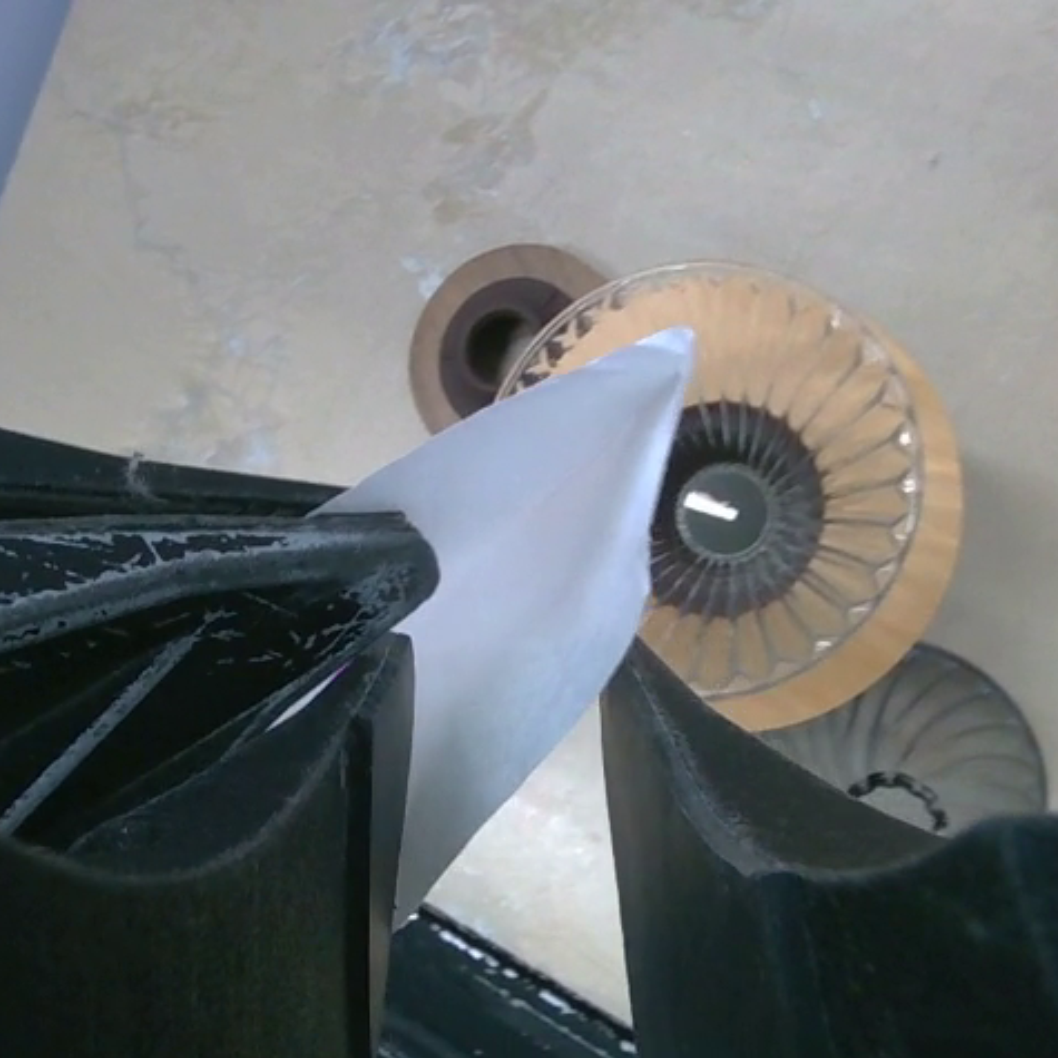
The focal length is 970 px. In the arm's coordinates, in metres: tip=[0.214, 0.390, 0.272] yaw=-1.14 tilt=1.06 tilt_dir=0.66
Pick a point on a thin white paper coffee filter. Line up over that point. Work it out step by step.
Thin white paper coffee filter: pixel (526, 491)
Going straight down, the gripper lands at: (504, 648)
Error right in the picture: about 0.010 m
Error up in the picture: about 0.022 m
Picture right, in the arm's axes = (cos(yaw), sin(yaw)) = (cos(-1.14), sin(-1.14)) = (0.418, -0.909)
Picture up, in the arm's axes = (-sin(yaw), cos(yaw)) = (0.909, 0.418)
Move = error right * picture right + error up * picture up = 0.010 * (0.418, -0.909) + 0.022 * (0.909, 0.418) = (0.024, 0.000) m
Goal = tip + move = (0.214, 0.390) + (0.024, 0.000) = (0.238, 0.390) m
Length of the move = sqrt(0.024^2 + 0.000^2) = 0.024 m
Lined up already (within 0.02 m)? 0.024 >= 0.02, so no
